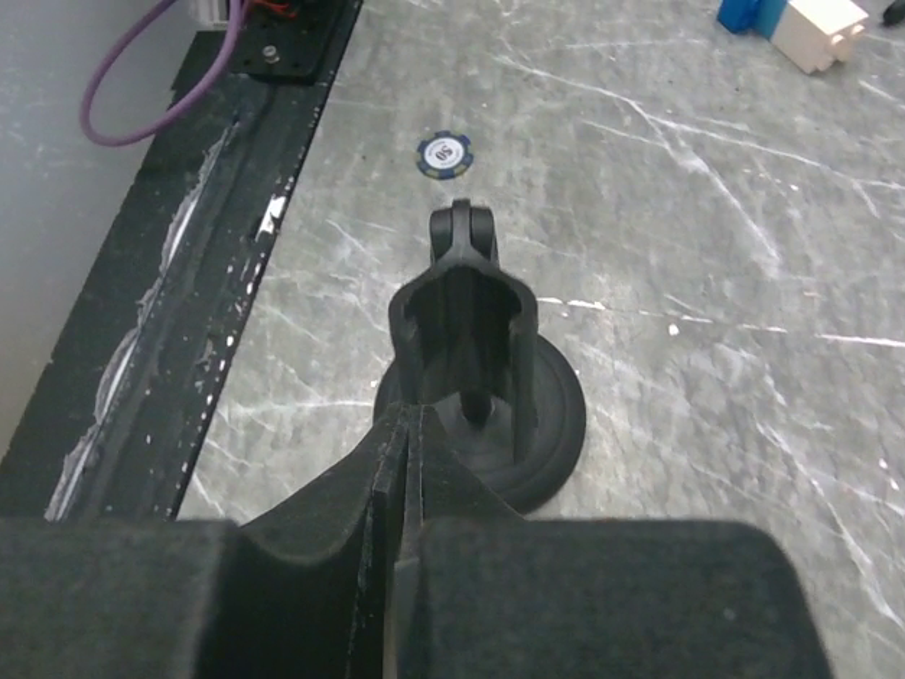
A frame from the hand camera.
The left/right displacement of the poker chip seen at 445,150 relative to the tool tip is 0.013 metres right.
For the fingertips to be even with the poker chip seen at 445,150, the arm must advance 0.296 metres.
